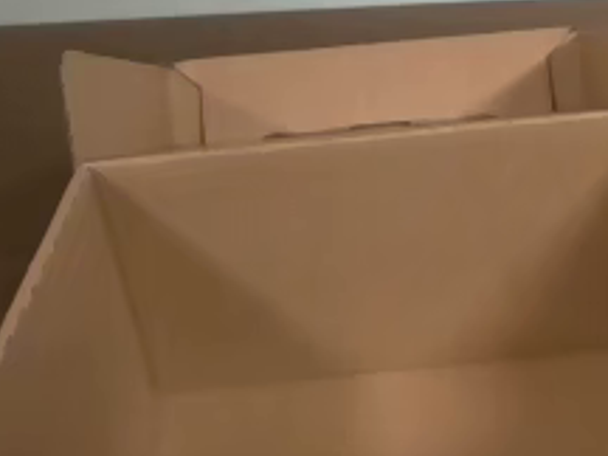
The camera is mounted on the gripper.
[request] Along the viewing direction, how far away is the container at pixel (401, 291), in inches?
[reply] Close to 12.7 inches.
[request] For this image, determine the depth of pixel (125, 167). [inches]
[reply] About 11.6 inches.
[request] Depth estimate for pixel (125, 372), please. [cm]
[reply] Looks like 31.7 centimetres.
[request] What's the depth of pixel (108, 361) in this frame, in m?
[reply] 0.302 metres or so.
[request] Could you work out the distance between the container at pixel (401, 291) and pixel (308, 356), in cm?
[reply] It comes to 4.5 centimetres.
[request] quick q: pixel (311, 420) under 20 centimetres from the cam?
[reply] No
